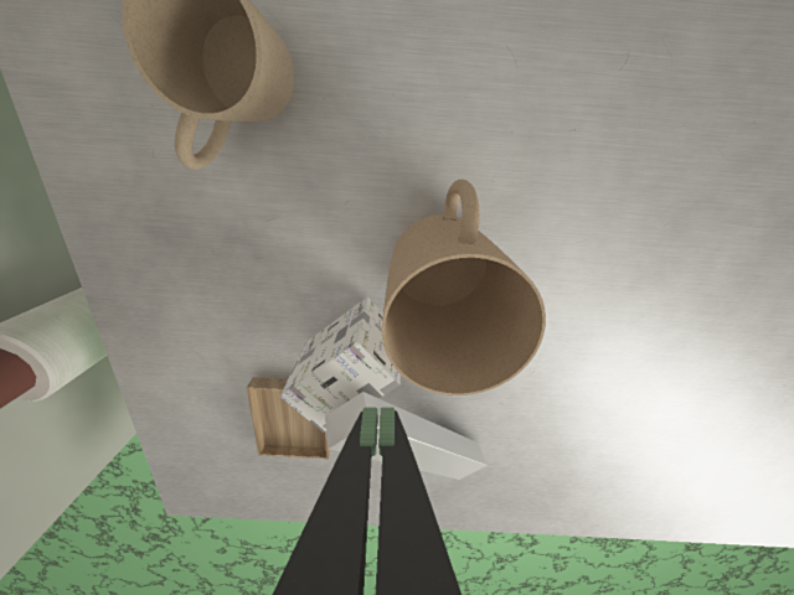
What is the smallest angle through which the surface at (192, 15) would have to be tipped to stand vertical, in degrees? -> 3°
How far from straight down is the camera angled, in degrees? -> 25°
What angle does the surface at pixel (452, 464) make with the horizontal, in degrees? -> 24°
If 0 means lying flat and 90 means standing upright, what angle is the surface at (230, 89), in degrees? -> 0°
